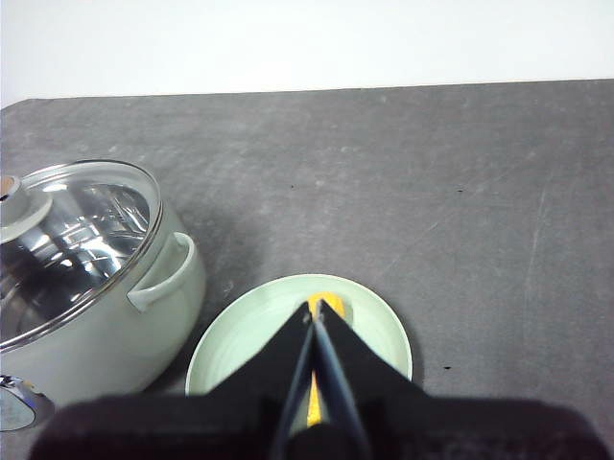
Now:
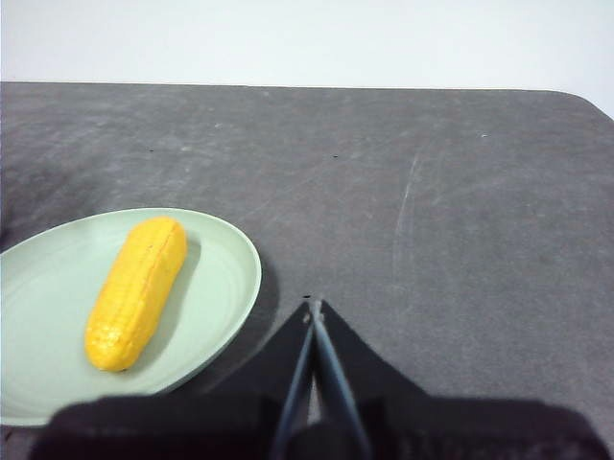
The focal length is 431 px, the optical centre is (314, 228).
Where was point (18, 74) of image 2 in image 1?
[159, 88]
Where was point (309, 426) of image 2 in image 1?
on the gripper
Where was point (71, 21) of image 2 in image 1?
[201, 40]
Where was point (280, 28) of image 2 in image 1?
[397, 31]
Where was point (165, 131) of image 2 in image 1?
[298, 160]
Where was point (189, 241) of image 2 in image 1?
[343, 304]
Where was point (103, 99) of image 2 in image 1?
[237, 116]
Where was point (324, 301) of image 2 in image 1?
[463, 373]
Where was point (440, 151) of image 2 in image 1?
[570, 182]
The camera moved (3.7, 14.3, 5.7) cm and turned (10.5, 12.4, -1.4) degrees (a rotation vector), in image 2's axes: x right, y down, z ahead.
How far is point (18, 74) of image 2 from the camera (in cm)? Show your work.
Same point in image 1: (159, 88)
Lens distortion: small
Corrected for the turn = (159, 88) rotated by (-10.5, -12.4, 1.4) degrees = (56, 156)
Disparity in y = 156 - 74 = 82 px
Pixels from centre = 156 - 228 = -72 px
Depth = (focal length * move down - pixels from centre * move ahead) / disparity = (431 * 14.3 - (-72) * 5.7) / 82 = (6163.3 - (-410.4)) / 82 = 6573.7 / 82 = 80.2 cm
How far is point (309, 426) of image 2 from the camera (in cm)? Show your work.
Same point in image 1: it moves with the camera, so can't triangulate
Estimated depth: about 8.8 cm
